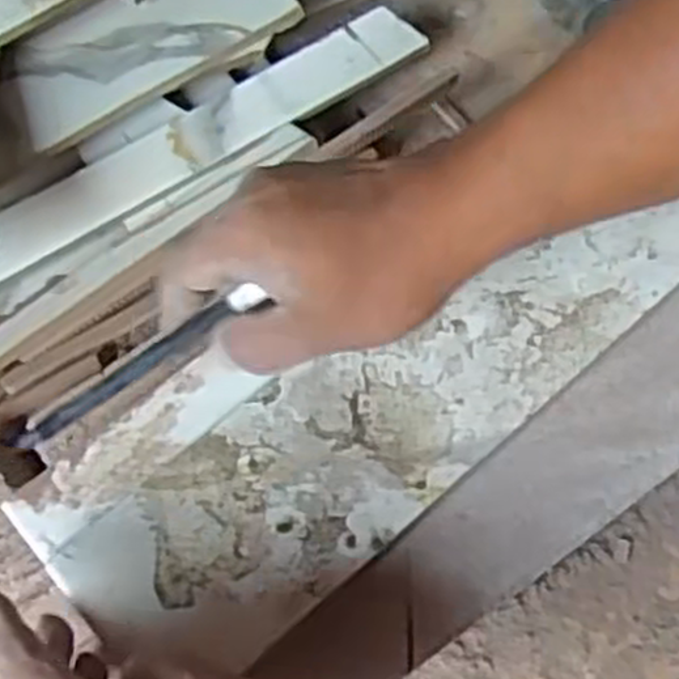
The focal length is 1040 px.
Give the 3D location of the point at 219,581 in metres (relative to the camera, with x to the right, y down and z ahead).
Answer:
(-0.051, 0.103, 0.445)

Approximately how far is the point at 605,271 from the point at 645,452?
0.09 meters

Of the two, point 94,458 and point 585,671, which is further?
point 585,671

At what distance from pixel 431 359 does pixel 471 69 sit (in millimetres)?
247

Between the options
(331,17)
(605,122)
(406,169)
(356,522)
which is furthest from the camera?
(331,17)

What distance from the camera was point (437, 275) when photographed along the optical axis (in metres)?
0.38

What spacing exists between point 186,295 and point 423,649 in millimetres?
185

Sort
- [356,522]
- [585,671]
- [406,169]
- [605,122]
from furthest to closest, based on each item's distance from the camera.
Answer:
1. [585,671]
2. [356,522]
3. [406,169]
4. [605,122]

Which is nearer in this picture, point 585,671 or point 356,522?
point 356,522

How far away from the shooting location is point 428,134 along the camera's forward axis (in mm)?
625

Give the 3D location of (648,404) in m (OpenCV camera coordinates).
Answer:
(0.147, 0.031, 0.500)

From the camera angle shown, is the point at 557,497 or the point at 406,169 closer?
the point at 406,169

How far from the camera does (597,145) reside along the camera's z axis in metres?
0.35

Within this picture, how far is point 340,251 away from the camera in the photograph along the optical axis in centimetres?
37.7

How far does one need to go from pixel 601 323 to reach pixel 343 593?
0.572ft

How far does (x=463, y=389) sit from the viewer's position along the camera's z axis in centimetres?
48.1

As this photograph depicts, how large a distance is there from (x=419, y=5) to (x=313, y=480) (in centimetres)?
35.4

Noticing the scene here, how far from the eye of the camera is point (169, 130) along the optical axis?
56.8cm

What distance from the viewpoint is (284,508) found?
1.498 feet

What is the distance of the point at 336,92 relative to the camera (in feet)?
1.92

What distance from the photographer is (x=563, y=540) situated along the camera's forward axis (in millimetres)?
475

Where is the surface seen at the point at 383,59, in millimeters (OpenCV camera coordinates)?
(26, -161, 594)

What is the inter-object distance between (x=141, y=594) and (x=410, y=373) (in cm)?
15.3
